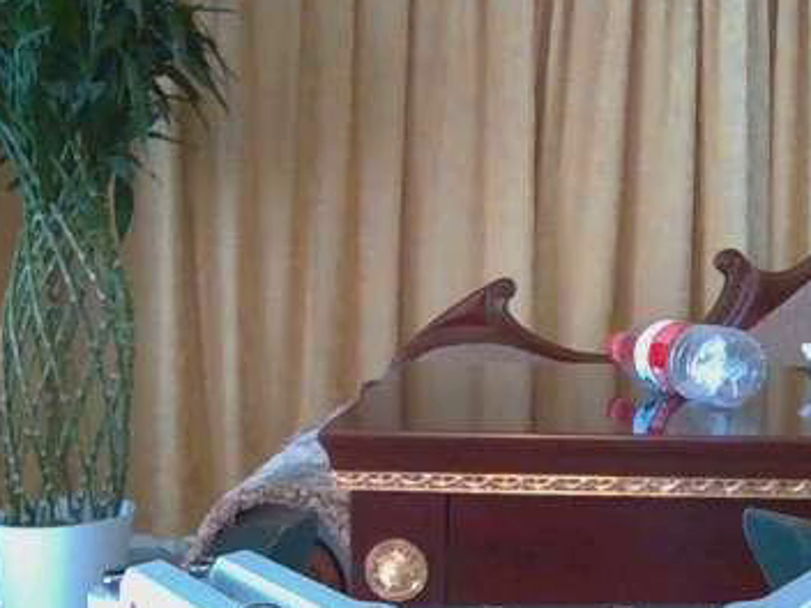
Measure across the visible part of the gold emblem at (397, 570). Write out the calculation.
Actual span: about 4.3 cm
Edges: (365, 570), (427, 570)
Span in the image = 427 - 365 = 62 px
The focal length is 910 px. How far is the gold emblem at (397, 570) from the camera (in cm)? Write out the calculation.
Distance = focal length * actual span / span in the image = 910 * 4.3 / 62 = 63.1 cm
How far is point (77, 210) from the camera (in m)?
2.026
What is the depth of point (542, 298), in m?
2.720
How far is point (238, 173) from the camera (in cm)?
267.4
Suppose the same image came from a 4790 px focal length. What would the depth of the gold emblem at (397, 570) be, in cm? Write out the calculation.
Distance = focal length * actual span / span in the image = 4790 * 4.3 / 62 = 332.2 cm
